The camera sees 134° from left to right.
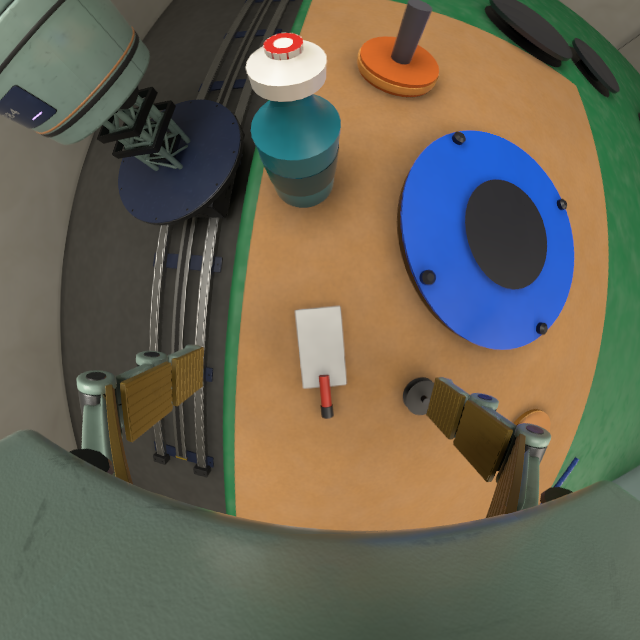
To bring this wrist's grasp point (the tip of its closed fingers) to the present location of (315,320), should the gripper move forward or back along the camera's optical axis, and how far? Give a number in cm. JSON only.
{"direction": "forward", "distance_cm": 10.1}

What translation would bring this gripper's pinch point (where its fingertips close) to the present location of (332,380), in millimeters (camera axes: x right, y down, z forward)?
(15, 21, 108)

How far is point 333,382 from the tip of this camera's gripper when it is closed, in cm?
11.2

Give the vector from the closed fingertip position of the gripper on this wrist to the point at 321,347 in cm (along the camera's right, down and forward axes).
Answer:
(0.3, -1.7, 10.4)

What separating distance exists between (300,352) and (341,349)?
0.045m

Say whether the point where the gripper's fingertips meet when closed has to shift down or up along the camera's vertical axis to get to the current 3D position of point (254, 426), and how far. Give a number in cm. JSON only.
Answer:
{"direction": "down", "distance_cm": 8.4}

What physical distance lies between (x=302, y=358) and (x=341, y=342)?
0.047 meters

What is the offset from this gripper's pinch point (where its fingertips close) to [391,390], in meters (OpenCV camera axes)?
(0.086, 0.036, 0.115)

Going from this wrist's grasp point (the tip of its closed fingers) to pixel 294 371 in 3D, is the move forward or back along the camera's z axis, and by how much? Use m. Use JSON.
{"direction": "forward", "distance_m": 0.112}

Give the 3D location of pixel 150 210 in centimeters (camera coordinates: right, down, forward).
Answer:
(-55.7, -36.0, 72.7)

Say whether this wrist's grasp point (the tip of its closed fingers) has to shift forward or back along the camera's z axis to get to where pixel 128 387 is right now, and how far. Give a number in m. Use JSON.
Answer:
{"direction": "back", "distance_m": 0.093}

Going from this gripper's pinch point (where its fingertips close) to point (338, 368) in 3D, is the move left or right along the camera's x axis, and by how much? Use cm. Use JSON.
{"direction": "right", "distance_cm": 2.2}

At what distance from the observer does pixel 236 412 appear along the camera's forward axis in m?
0.312

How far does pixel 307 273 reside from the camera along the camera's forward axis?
0.295 meters

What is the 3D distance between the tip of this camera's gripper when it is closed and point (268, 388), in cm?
13.3

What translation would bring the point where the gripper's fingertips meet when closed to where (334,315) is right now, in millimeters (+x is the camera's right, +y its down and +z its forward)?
(17, -53, 100)

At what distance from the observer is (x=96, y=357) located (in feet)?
3.431

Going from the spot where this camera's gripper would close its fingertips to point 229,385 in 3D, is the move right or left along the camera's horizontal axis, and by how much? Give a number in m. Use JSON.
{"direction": "left", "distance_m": 0.108}

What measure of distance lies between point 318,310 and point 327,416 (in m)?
0.120

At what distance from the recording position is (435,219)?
10.35 inches
